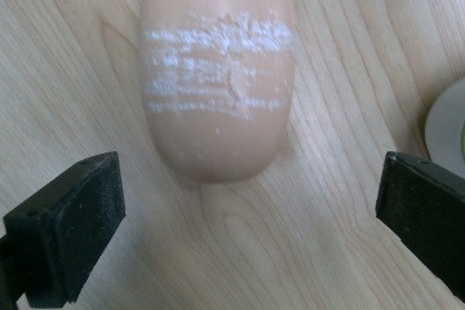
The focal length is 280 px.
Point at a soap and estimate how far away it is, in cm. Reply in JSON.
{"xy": [218, 62], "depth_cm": 9.2}
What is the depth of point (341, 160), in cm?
13.8
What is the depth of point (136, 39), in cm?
11.3
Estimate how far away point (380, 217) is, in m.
0.091
